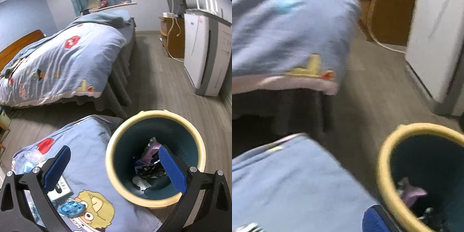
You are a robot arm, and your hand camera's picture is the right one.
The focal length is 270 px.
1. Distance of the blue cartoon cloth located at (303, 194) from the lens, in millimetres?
About 369mm.
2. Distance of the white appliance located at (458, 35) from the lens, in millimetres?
About 876mm.
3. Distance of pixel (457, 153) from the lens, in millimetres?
About 517mm.
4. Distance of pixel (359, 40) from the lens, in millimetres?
About 1500mm.
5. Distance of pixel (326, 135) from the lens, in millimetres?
About 830mm.
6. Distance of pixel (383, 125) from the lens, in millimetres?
About 926mm.
